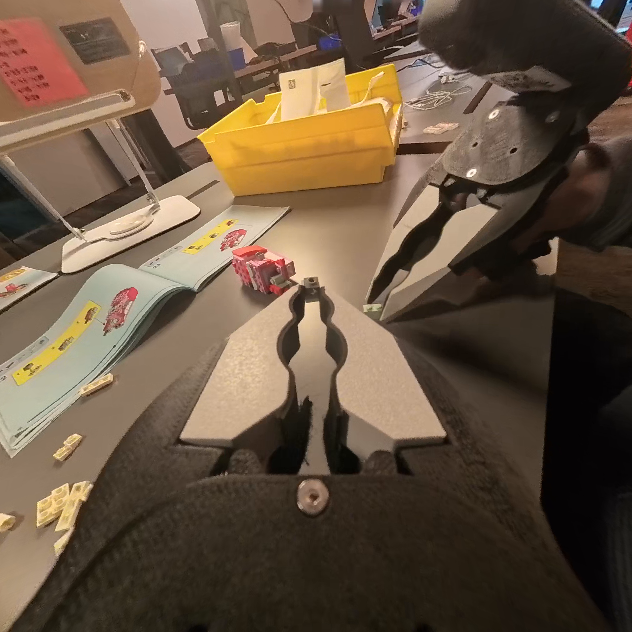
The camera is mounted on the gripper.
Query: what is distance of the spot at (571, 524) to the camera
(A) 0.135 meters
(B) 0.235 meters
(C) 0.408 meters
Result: (A)
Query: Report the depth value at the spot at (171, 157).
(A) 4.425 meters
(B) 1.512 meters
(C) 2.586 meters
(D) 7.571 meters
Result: (C)
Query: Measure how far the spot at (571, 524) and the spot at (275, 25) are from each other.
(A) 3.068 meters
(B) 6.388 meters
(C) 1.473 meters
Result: (B)
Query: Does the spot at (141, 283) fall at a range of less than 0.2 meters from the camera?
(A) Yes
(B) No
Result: (B)
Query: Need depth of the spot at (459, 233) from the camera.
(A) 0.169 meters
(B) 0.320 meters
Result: (A)
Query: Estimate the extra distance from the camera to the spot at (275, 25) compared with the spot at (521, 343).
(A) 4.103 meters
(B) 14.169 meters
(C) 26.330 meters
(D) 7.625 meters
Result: (A)
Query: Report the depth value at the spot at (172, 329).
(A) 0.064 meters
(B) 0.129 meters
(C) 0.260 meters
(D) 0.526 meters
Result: (C)
